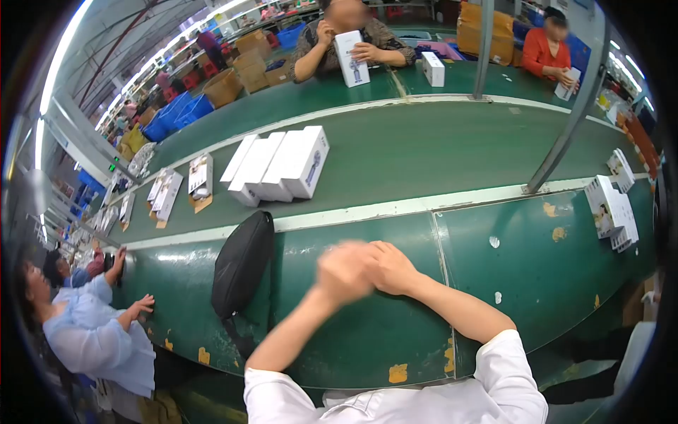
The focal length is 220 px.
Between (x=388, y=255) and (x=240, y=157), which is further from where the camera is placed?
(x=240, y=157)

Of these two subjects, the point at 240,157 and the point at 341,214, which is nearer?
the point at 341,214

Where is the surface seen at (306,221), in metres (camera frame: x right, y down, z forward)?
(-0.088, 0.010, 0.573)

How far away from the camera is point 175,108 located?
8.664ft

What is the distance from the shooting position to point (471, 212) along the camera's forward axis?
1.590 ft

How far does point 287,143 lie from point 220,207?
333mm

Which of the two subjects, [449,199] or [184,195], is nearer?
[449,199]

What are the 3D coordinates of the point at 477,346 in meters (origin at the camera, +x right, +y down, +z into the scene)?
(0.288, 0.271, 0.330)

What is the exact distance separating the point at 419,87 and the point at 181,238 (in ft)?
3.962

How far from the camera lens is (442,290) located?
0.383 m

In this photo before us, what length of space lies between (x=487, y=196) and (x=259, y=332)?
0.692m

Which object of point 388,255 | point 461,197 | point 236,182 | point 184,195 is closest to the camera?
point 388,255

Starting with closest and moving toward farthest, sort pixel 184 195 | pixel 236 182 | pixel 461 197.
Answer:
pixel 461 197 → pixel 236 182 → pixel 184 195

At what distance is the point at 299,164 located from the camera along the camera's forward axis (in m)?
0.542

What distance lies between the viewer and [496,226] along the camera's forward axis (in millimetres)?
454

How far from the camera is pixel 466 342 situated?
1.141 feet

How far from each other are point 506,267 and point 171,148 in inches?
71.01

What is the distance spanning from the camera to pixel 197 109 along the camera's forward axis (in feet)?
7.619

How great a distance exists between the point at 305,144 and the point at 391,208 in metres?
0.287

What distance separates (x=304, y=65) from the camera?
2.549 ft

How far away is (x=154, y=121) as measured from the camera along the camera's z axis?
2.723 meters

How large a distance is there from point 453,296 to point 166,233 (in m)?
1.010

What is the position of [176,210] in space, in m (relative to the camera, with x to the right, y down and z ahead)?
(-0.711, -0.031, 0.750)
